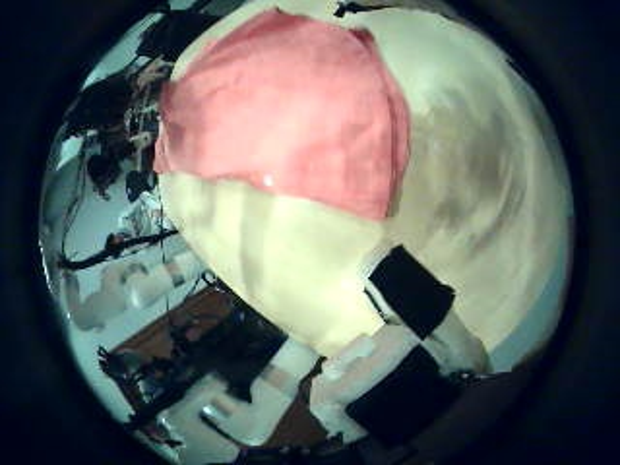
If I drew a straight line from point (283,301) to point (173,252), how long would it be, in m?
I'd say 2.441m.
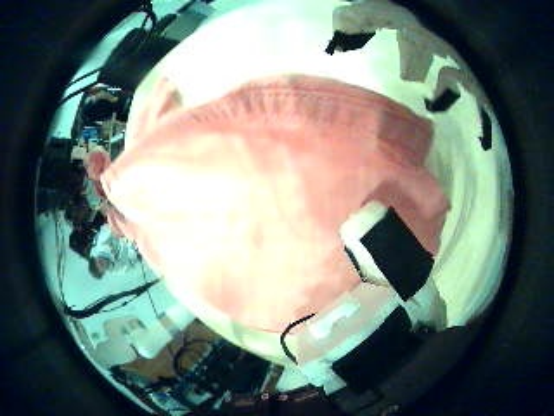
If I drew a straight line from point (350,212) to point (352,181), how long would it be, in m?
I'd say 0.020m.
